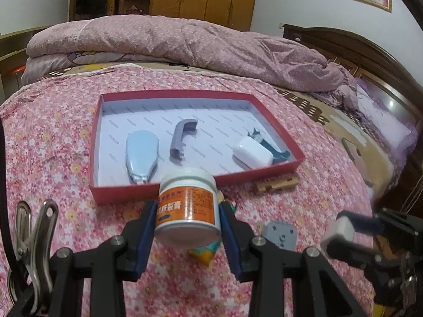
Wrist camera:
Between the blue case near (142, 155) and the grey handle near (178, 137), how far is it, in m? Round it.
0.05 metres.
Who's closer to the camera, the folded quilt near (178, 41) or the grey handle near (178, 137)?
The grey handle.
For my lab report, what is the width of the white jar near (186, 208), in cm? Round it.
4 centimetres.
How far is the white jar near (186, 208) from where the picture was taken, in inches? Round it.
4 inches.
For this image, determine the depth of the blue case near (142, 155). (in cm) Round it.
21 centimetres.
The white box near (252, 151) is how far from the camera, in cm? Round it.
23 centimetres.
